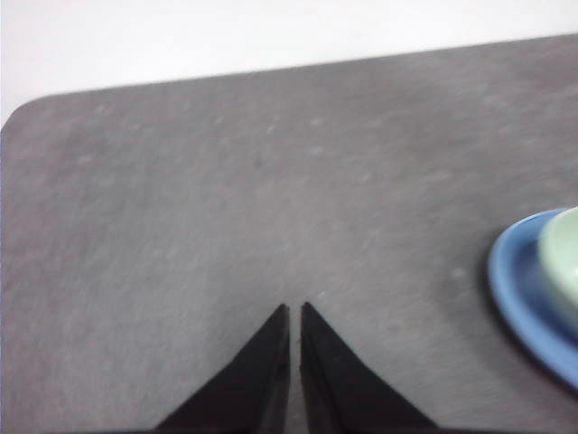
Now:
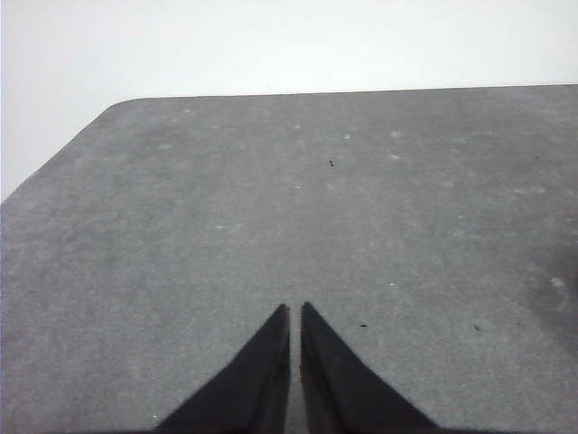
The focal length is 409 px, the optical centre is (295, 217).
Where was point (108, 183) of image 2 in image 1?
[32, 214]
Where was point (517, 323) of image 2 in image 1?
[425, 317]
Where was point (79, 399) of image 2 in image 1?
out of view
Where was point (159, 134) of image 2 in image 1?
[75, 143]
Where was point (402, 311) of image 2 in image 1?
[331, 321]
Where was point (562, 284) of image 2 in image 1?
[461, 274]
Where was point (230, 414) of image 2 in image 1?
on the gripper
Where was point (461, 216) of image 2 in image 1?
[377, 213]
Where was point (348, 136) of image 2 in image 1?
[270, 129]
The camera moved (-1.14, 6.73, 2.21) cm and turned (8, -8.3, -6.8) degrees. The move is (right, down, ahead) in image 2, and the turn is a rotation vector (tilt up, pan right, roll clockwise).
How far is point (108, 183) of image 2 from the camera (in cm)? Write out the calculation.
In image 1: (32, 214)
Lens distortion: small
With the camera's turn undone = (32, 214) rotated by (-8, 8.3, 6.8) degrees = (107, 244)
Disparity in y = 244 − 183 = 61 px
Pixels from centre = 244 − 217 = 27 px
Depth = (focal length × move down − pixels from centre × move ahead) ÷ disparity = (409 × 6.73 − 27 × 2.21) ÷ 61 = (2752.57 − 59.67) ÷ 61 = 2692.9 ÷ 61 = 44.1 cm
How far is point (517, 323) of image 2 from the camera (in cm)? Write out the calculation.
In image 1: (425, 317)
Lens distortion: small
With the camera's turn undone = (425, 317) rotated by (-8, 8.3, 6.8) degrees = (484, 409)
Disparity in y = 409 − 323 = 86 px
Pixels from centre = 409 − 217 = 192 px
Depth = (focal length × move down − pixels from centre × move ahead) ÷ disparity = (409 × 6.73 − 192 × 2.21) ÷ 86 = (2752.57 − 424.32) ÷ 86 = 2328.25 ÷ 86 = 27.1 cm
